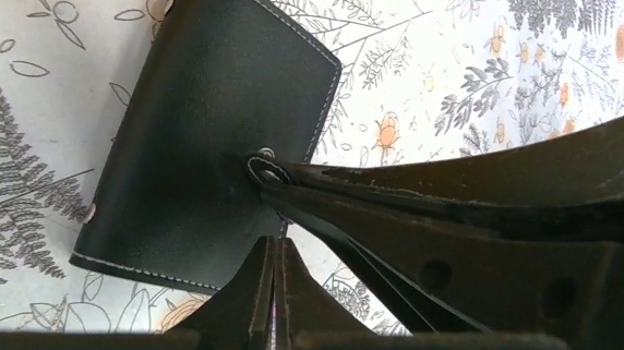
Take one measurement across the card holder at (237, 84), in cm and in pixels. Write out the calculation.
Real size ~ 10.8 cm
Edges: (160, 284), (270, 1)
Size in pixels = sqrt((270 - 160)**2 + (284 - 1)**2) = 304 px
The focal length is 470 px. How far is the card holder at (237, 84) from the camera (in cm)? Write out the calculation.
Depth = focal length * real size / size in pixels = 470 * 10.8 / 304 = 16.7 cm
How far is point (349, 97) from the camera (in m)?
0.229
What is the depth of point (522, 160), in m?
0.109
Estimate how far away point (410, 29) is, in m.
0.258
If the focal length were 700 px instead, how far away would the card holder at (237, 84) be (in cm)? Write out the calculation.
Depth = focal length * real size / size in pixels = 700 * 10.8 / 304 = 24.9 cm
